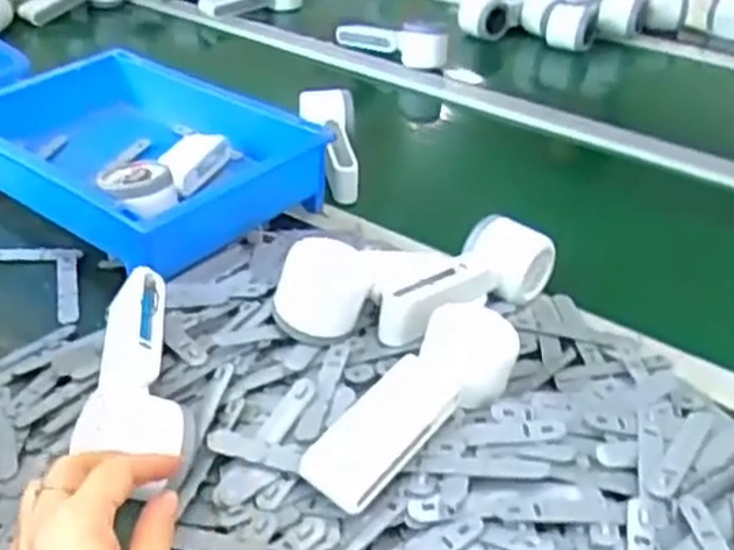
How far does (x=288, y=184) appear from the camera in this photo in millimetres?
737

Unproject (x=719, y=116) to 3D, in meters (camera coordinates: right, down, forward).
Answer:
(0.557, -0.251, 1.339)

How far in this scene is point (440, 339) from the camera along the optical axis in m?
0.54

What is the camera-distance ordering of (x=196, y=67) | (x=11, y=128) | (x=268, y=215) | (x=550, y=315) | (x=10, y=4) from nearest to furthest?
(x=550, y=315), (x=268, y=215), (x=11, y=128), (x=10, y=4), (x=196, y=67)

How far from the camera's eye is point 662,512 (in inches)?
18.03

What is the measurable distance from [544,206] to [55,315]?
1.77 metres

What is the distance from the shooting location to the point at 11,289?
67.4 centimetres

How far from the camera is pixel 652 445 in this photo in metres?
0.50

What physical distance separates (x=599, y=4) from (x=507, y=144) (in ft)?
3.26

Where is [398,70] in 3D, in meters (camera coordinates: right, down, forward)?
(0.042, -0.277, 1.134)

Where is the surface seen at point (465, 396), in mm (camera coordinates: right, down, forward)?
(60, 75, 515)

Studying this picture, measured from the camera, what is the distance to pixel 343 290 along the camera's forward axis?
1.906 feet

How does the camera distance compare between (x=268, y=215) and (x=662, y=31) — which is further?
(x=662, y=31)

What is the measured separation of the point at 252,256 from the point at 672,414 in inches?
13.46

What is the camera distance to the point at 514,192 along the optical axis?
2.28 meters

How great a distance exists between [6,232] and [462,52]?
0.78 meters

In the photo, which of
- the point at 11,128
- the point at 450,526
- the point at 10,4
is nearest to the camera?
the point at 450,526

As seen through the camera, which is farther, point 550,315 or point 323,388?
point 550,315

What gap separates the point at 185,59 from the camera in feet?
4.63

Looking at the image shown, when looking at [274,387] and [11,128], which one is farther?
[11,128]

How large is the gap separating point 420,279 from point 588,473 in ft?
0.60

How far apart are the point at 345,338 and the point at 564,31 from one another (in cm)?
79.8

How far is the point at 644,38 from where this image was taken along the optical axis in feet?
4.09
